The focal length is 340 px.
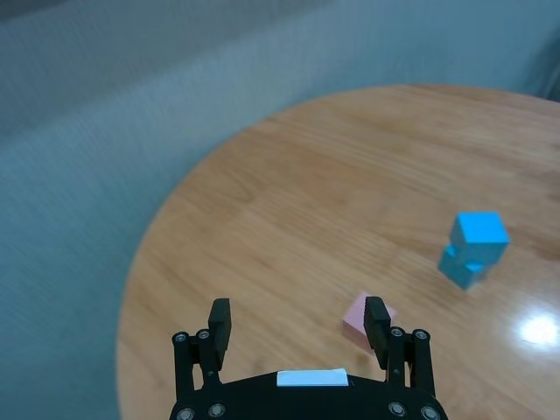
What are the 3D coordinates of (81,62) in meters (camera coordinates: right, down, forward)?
(-0.192, -0.150, 0.337)

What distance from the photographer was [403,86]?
1.674ft

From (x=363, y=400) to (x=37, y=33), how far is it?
0.38m

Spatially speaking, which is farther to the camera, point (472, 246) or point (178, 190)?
point (178, 190)

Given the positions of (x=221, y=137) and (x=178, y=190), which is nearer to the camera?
(x=178, y=190)

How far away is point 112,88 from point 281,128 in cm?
22.0

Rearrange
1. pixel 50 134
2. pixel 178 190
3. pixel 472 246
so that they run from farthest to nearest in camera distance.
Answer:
pixel 178 190, pixel 50 134, pixel 472 246

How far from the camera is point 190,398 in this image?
0.11m

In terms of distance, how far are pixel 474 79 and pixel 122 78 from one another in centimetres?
81.2

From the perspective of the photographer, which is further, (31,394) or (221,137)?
(31,394)

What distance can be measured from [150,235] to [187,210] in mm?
51

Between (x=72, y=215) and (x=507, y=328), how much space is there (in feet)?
1.53

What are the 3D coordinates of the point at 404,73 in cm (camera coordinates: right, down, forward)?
(24.4, -26.7, 64.8)

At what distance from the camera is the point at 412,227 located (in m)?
0.34

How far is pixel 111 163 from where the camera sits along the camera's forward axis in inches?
16.20

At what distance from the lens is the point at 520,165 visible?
374mm

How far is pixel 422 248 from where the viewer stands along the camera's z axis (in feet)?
1.07

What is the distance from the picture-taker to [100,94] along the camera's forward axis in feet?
1.19

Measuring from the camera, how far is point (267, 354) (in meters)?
0.28

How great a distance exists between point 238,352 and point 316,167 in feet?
0.77

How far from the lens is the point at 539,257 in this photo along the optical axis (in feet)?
0.99

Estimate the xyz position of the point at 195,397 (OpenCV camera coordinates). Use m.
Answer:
(-0.025, 0.058, 0.107)

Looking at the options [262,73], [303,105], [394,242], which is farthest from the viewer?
[303,105]
